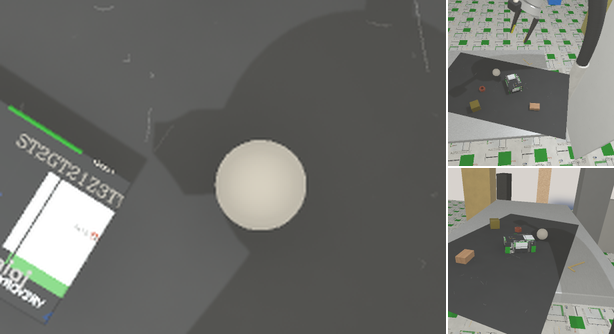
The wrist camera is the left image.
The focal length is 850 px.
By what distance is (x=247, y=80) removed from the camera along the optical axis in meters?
0.404

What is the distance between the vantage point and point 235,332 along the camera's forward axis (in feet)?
1.283

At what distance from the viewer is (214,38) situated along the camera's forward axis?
40.2cm

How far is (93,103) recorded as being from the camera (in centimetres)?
38.4

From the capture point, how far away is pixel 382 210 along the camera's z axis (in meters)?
0.415

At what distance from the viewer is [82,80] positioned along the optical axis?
38.4 cm

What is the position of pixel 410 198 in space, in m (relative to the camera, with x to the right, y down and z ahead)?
(0.090, 0.016, 0.419)

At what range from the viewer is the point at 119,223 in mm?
382

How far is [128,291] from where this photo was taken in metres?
0.380

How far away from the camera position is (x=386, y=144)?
1.374 feet

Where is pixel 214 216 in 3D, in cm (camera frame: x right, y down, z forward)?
(-0.4, 2.3, 39.4)
